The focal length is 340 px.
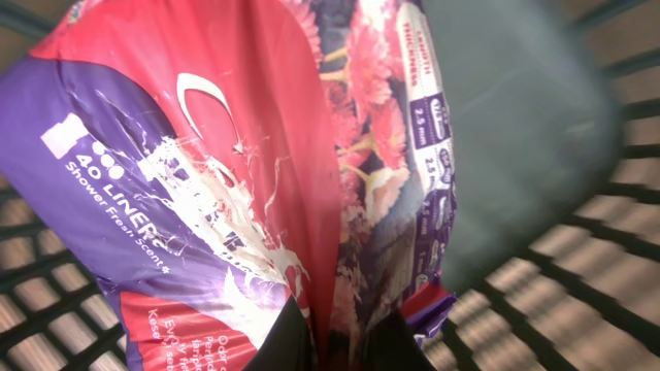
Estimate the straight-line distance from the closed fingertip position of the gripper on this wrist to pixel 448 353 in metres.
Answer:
0.138

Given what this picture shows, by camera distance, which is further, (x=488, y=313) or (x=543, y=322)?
(x=488, y=313)

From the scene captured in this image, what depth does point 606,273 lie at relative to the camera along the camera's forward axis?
168mm

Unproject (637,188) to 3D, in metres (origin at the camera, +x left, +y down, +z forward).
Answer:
(-0.178, 0.001, 0.192)

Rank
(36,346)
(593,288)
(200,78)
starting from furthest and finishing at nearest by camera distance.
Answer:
(36,346) → (593,288) → (200,78)

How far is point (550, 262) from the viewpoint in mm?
198

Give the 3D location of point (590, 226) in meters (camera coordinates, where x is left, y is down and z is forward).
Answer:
(-0.154, 0.024, 0.197)

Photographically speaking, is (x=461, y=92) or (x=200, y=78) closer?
(x=200, y=78)

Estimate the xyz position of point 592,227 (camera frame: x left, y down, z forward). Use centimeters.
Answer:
(-15.5, 2.4, 19.6)

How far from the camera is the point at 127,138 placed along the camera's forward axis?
0.412 feet

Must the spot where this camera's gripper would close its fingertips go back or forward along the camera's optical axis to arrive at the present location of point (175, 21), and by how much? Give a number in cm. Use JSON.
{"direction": "forward", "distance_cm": 3.1}

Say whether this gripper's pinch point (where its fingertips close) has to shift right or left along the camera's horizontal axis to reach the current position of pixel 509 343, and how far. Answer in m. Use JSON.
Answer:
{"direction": "right", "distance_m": 0.095}

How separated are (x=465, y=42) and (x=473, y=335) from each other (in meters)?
0.184

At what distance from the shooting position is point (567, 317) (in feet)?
0.539

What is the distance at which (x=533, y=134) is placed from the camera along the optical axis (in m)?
0.224

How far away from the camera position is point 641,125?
199 millimetres

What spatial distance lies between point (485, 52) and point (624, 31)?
0.070m

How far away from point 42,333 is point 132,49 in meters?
0.182

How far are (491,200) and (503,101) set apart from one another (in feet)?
0.221

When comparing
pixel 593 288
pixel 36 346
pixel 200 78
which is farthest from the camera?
pixel 36 346

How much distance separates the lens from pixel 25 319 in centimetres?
19.4

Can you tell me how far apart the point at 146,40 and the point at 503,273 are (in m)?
0.232

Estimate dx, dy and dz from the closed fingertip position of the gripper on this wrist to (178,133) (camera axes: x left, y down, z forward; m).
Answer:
(0.057, -0.054, 0.032)

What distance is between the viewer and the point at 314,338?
7.3cm

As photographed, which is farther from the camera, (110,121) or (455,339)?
(455,339)

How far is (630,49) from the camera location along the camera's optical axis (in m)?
0.182

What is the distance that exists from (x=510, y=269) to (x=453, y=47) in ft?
0.491
